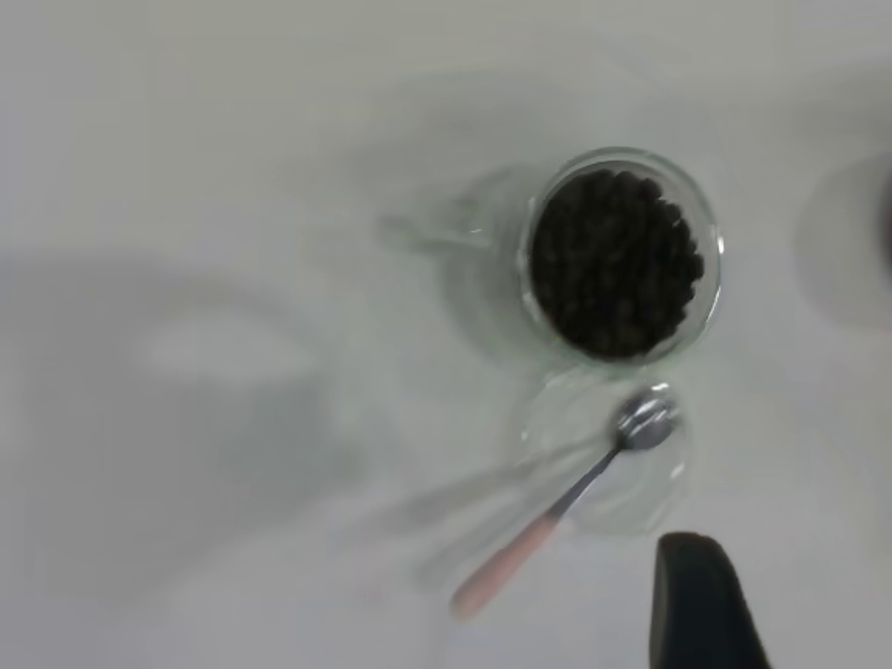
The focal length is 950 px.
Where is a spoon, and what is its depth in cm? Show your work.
Position in the image: (646, 417)
Opposite edges: (454, 611), (670, 395)
Span in the image = sqrt((670 - 454)^2 + (611 - 395)^2) = 305 px
True span: about 14.6 cm
Distance = focal length * true span / span in the image = 950 * 14.6 / 305 = 45.5 cm
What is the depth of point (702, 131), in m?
0.469
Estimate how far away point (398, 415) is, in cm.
43.1
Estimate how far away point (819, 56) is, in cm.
48.6
